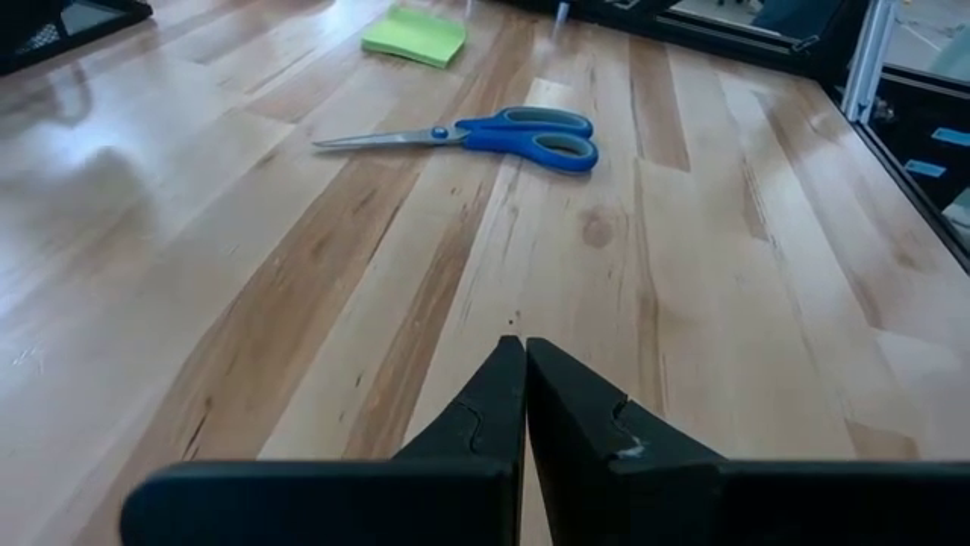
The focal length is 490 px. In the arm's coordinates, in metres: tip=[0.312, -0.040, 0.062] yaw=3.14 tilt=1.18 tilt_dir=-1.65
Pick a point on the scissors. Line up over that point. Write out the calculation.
Scissors: pixel (537, 134)
Going straight down, the gripper lands at: (477, 510)
Offset right in the image ≈ 0.034 m
Offset up in the image ≈ 0.243 m
Image right, in the arm's axes = (cos(yaw), sin(yaw)) = (cos(3.14), sin(3.14)) = (-1.000, 0.002)
Image up, in the arm's axes = (-sin(yaw), cos(yaw)) = (-0.002, -1.000)
Move = offset right * image right + offset up * image up = 0.034 * (-1.000, 0.002) + 0.243 * (-0.002, -1.000) = (-0.034, -0.243) m
Target = tip + move = (0.312, -0.040) + (-0.034, -0.243) = (0.278, -0.283) m
Distance to move = sqrt((-0.034)^2 + (-0.243)^2) = 0.245 m
Lined up before the move (within 0.02 m)? 0.245 >= 0.02, so no
